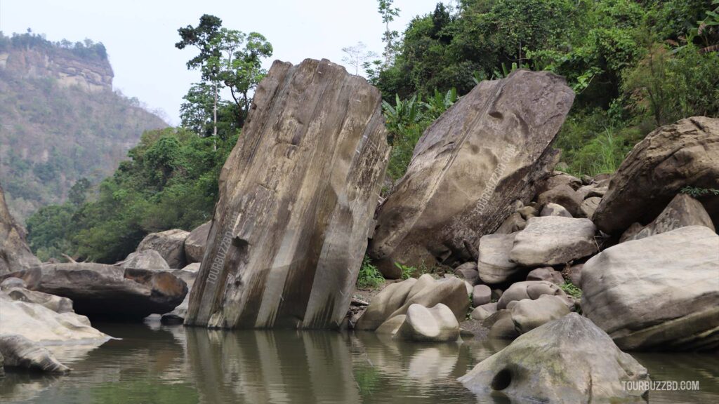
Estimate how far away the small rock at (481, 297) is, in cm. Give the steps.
Edges: (479, 284), (479, 305)
Real size ≈ 33.0 cm
Apparent size = 305 − 284 = 21 px
Focal length ≈ 760 px
Depth = focal length × real size ÷ apparent size = 760 × 33.0 ÷ 21 = 1194.3 cm
